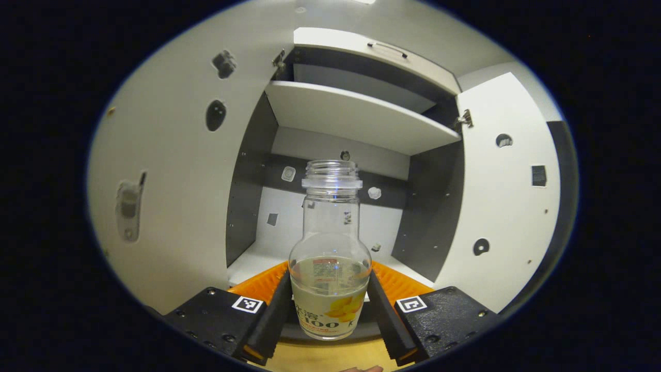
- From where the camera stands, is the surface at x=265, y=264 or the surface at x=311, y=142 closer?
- The surface at x=265, y=264, it seems.
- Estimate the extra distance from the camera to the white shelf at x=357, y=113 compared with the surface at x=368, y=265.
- It's 22.6 centimeters farther away.
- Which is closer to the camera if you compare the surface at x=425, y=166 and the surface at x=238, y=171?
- Going with the surface at x=238, y=171.
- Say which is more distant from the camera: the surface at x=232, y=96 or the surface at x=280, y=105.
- The surface at x=280, y=105 is further away.
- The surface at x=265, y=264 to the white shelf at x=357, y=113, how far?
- Estimated: 45.6 centimeters.
